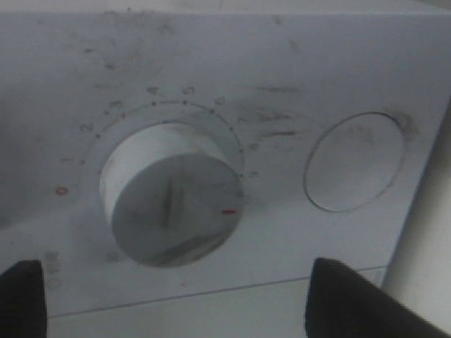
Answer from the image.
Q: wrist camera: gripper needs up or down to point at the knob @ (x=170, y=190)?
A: Up.
